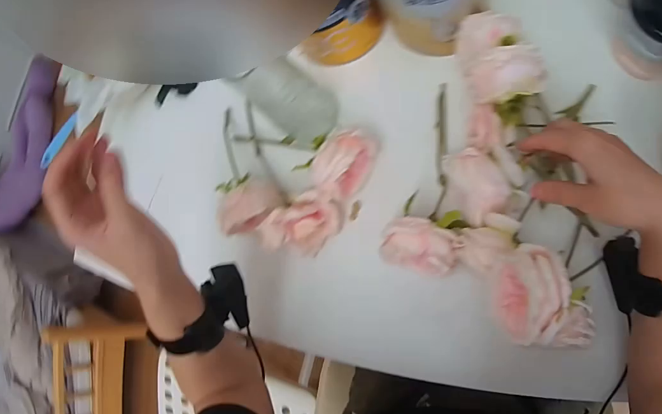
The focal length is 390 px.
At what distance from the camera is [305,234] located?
41.5 cm

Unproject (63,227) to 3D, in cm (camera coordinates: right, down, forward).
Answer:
(-19.9, 1.7, 24.0)

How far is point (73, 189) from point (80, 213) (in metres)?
0.023

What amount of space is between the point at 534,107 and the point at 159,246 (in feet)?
1.226

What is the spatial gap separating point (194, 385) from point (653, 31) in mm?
572

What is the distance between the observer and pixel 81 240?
24.6 centimetres

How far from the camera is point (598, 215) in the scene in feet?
0.832

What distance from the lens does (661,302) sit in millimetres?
220

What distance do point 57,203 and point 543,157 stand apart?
427mm

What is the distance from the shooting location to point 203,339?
1.081ft

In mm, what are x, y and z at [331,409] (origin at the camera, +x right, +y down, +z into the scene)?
(-6, 352, 616)

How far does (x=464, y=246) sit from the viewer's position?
13.24 inches

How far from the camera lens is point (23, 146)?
222.9 cm

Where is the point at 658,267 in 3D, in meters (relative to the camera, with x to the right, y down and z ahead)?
(0.247, 0.050, 0.218)

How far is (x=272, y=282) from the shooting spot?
0.468 meters

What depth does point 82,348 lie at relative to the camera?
1158 millimetres
